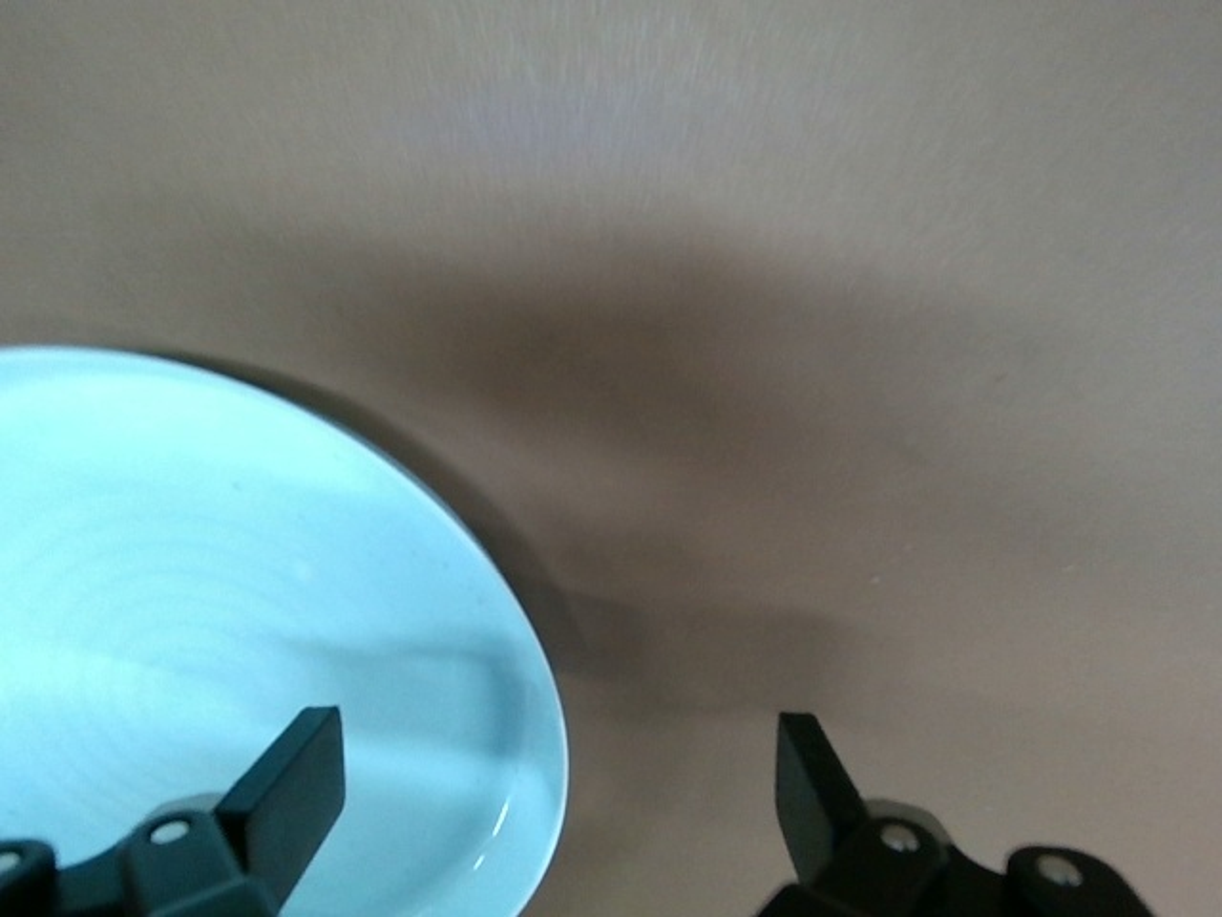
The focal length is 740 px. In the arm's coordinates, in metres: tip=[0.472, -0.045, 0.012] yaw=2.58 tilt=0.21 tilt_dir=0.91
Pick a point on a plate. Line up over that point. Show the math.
Plate: pixel (222, 568)
Spot straight below the gripper: (569, 708)
Error right in the image ≈ -0.079 m
Error up in the image ≈ 0.033 m
Image right, in the arm's axes = (cos(yaw), sin(yaw)) = (cos(2.58), sin(2.58)) = (-0.846, 0.533)
Image up, in the arm's axes = (-sin(yaw), cos(yaw)) = (-0.533, -0.846)
Move = error right * image right + error up * image up = -0.079 * (-0.846, 0.533) + 0.033 * (-0.533, -0.846) = (0.049, -0.070) m
Target = tip + move = (0.472, -0.045) + (0.049, -0.070) = (0.521, -0.115) m
Length of the move = sqrt(0.049^2 + (-0.070)^2) = 0.085 m
Lined up already (within 0.02 m)? 0.085 >= 0.02, so no
